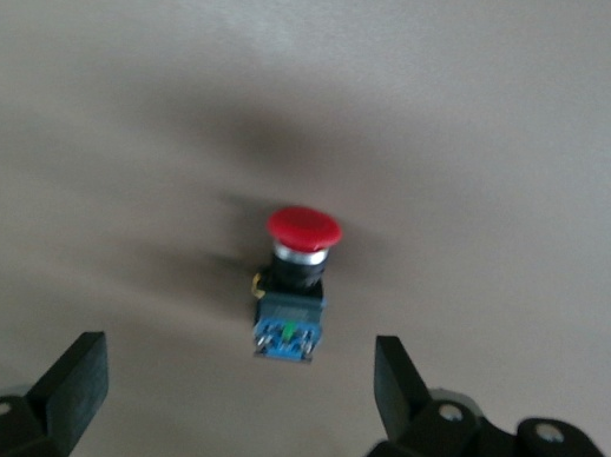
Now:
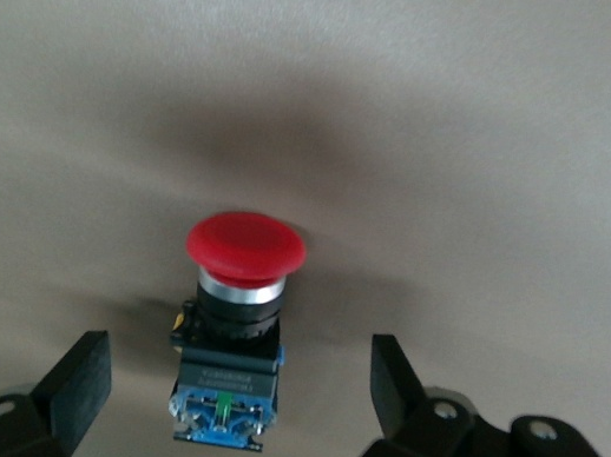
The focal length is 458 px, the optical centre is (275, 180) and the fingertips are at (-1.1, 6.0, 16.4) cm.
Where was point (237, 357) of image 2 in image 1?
[298, 298]
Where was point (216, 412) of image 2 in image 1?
[282, 336]
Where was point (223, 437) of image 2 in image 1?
[286, 354]
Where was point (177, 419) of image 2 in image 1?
[257, 341]
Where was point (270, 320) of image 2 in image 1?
[319, 275]
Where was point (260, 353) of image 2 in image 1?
[313, 296]
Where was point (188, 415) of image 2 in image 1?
[264, 338]
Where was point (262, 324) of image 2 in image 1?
[314, 277]
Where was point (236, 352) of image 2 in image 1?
[298, 295]
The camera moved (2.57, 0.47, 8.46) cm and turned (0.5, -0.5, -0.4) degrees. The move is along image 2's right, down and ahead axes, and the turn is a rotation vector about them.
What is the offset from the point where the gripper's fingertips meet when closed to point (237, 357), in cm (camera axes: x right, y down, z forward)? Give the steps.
Match in image 1: (298, 298)
Lens distortion: small
With the camera's turn undone = (298, 298) rotated by (-0.5, 0.5, 0.4) degrees = (301, 303)
Shift in x = 301 - 237 = 64 px
Pixels from centre = 301 - 275 = 26 px
Depth = (focal length * move right - pixels from centre * move ahead) / shift = (458 * 2.57 - 26 * 8.46) / 64 = (1177.06 - 219.96) / 64 = 957.1 / 64 = 15.0 cm
Right of the camera = (x - centre x) * depth / focal length = (237 - 275) * 15.0 / 458 = -1.2 cm
Down from the camera = (y - centre y) * depth / focal length = (357 - 180) * 15.0 / 458 = 5.8 cm
From the fingertips = (right, down, depth) - fingertips = (-1.2, 5.8, 15.0) - (-1.1, 6.0, 16.4) = (-0.1, -0.2, -1.4) cm
Is that point where the fingertips would close? yes
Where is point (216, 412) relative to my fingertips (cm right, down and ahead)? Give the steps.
Match in image 1: (282, 336)
Lens distortion: small
With the camera's turn undone = (282, 336) rotated by (-0.5, 0.5, 0.4) degrees = (285, 341)
Shift in y = 341 - 412 = -71 px
Pixels from centre = 341 - 180 = 161 px
Depth = (focal length * move down - pixels from centre * move ahead) / shift = (458 * 0.47 - 161 * 8.46) / (-71) = (215.26 - 1362.06) / (-71) = -1146.8 / (-71) = 16.2 cm
Right of the camera = (x - centre x) * depth / focal length = (216 - 275) * 16.2 / 458 = -2.1 cm
Down from the camera = (y - centre y) * depth / focal length = (412 - 180) * 16.2 / 458 = 8.2 cm
From the fingertips = (right, down, depth) - fingertips = (-2.1, 8.2, 16.2) - (-1.1, 6.0, 16.4) = (-1.0, 2.2, -0.2) cm
Is that point where the fingertips would close? no
